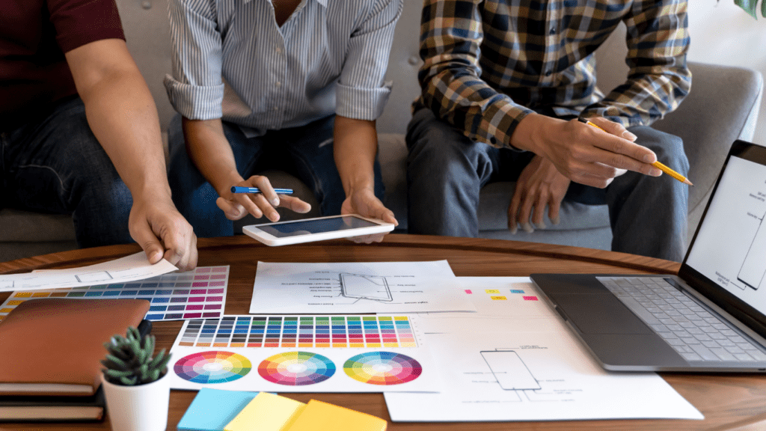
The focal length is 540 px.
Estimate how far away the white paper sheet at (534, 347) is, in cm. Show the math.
Opposite edges: (388, 414), (702, 414)
Actual size: about 28.3 cm
Size in pixels = 702 - 388 = 314 px
Depth = focal length * actual size / size in pixels = 540 * 28.3 / 314 = 48.7 cm
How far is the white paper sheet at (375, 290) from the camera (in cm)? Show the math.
Opposite edges: (253, 287), (459, 286)
Actual size: about 26.0 cm
Size in pixels = sqrt((459 - 253)^2 + (287 - 286)^2) = 206 px
Depth = focal length * actual size / size in pixels = 540 * 26.0 / 206 = 68.2 cm
